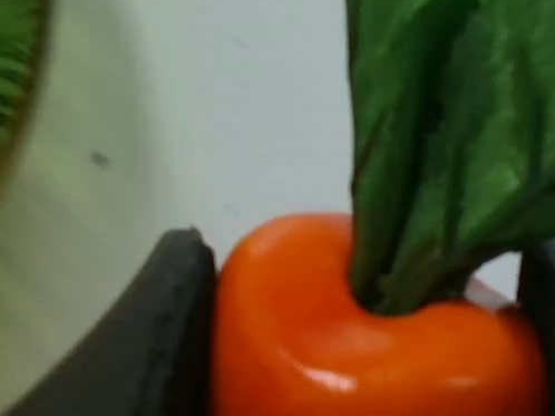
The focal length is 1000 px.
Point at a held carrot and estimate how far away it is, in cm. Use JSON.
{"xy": [371, 385], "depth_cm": 8.4}
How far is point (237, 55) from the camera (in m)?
0.218
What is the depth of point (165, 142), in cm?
21.6
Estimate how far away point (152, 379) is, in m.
0.085
